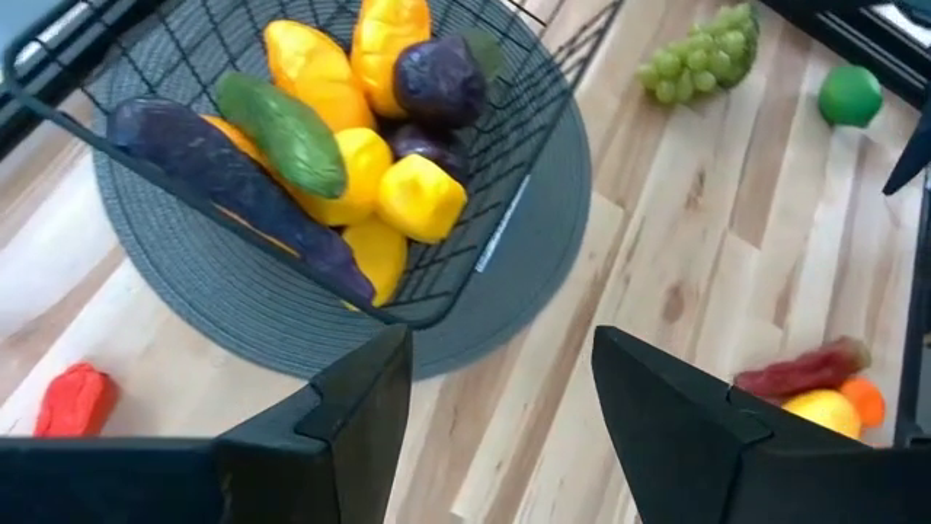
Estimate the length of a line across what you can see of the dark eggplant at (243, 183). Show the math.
Real size ~ 14.1 cm
Endpoints: (117, 105), (351, 250)
Size in pixels = sqrt((351 - 117)**2 + (250 - 105)**2) = 275 px
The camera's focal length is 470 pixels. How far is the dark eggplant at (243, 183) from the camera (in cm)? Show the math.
Distance = focal length * real size / size in pixels = 470 * 14.1 / 275 = 24.1 cm
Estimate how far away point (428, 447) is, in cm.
32.2
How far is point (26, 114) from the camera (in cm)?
30.0
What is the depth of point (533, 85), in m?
0.421
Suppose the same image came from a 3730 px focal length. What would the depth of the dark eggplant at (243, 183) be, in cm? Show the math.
Distance = focal length * real size / size in pixels = 3730 * 14.1 / 275 = 191.2 cm
